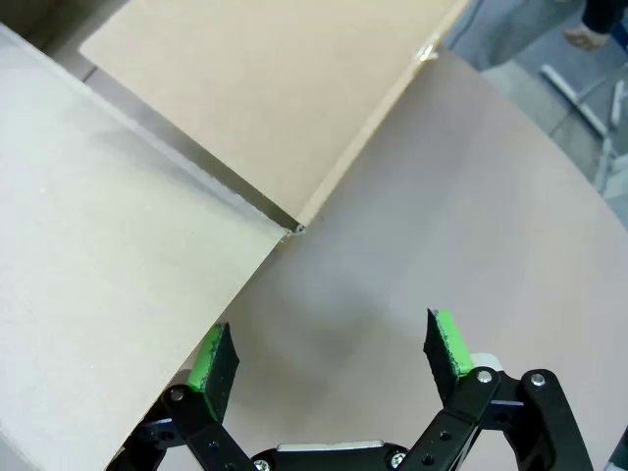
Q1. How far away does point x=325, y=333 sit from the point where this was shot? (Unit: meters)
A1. about 0.252 meters

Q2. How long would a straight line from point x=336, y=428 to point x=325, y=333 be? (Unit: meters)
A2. about 0.075 meters

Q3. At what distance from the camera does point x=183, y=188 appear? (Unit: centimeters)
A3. about 14.6 centimeters

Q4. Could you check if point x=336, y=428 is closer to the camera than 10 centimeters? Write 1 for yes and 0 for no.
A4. 0

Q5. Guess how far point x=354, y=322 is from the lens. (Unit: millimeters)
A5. about 255 millimeters

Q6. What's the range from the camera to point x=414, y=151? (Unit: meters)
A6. about 0.276 meters

